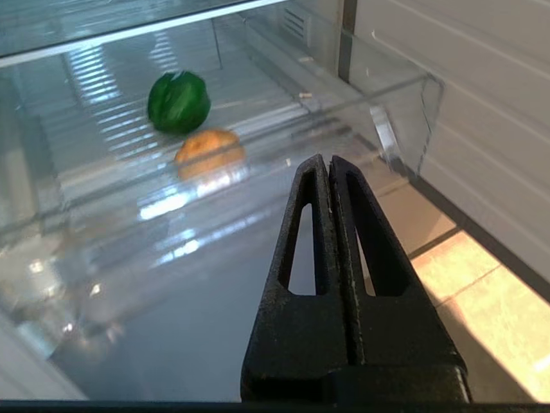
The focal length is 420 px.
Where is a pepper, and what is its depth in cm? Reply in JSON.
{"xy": [178, 96], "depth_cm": 55.4}
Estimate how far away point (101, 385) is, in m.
0.728
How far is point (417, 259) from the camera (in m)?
1.366
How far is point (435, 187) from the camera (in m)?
0.522
